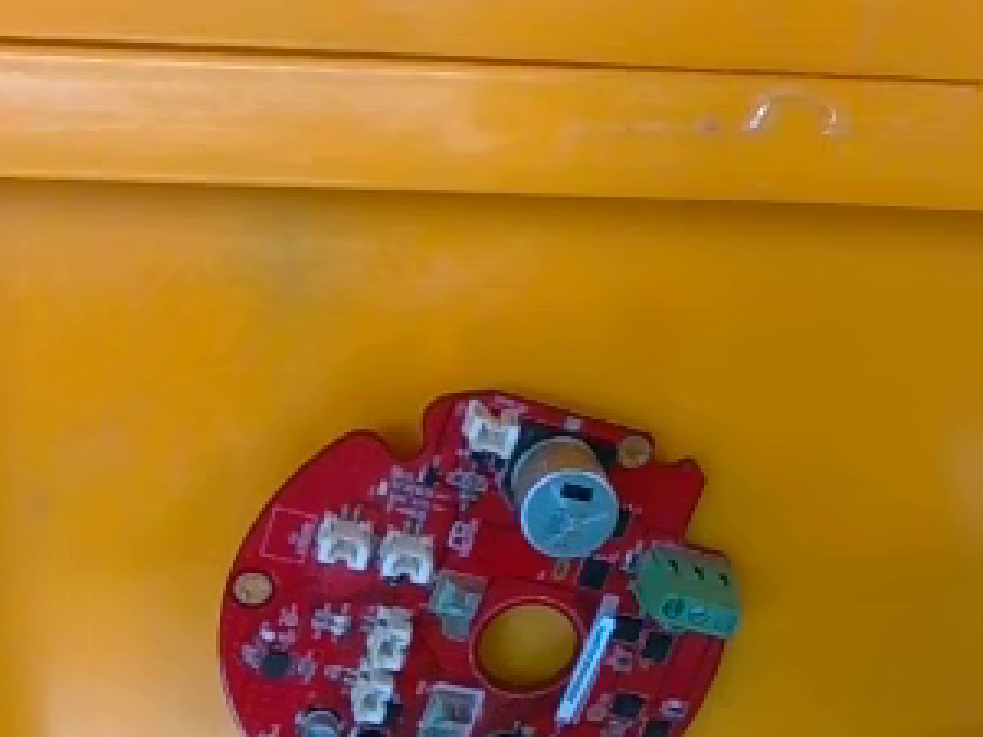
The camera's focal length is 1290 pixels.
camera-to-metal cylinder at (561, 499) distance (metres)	0.21
